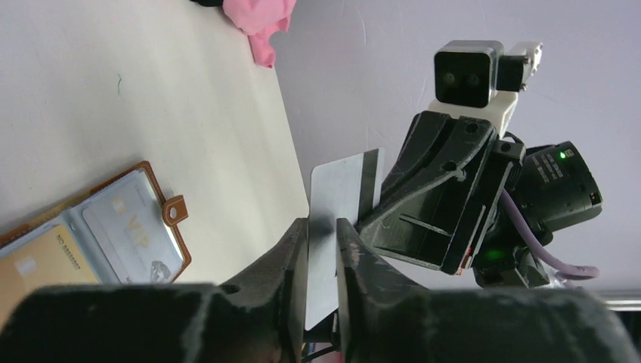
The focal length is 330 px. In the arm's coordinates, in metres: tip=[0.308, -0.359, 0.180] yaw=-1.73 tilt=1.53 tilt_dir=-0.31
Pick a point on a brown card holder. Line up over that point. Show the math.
Brown card holder: pixel (174, 207)
Where the gripper would land: (61, 258)
Offset right in the image ≈ 0.069 m
Offset up in the image ≈ 0.065 m
Image right, in the arm's axes = (cos(yaw), sin(yaw)) = (cos(-1.73), sin(-1.73)) = (-0.159, -0.987)
Image up, in the arm's axes = (-sin(yaw), cos(yaw)) = (0.987, -0.159)
Move = offset right × image right + offset up × image up = 0.069 × (-0.159, -0.987) + 0.065 × (0.987, -0.159) = (0.053, -0.078) m
Target = tip + move = (0.308, -0.359) + (0.053, -0.078) = (0.361, -0.437) m
Distance to move = √(0.053² + (-0.078)²) = 0.094 m
Lined up to begin with (within 0.02 m)? 0.094 ≥ 0.02, so no
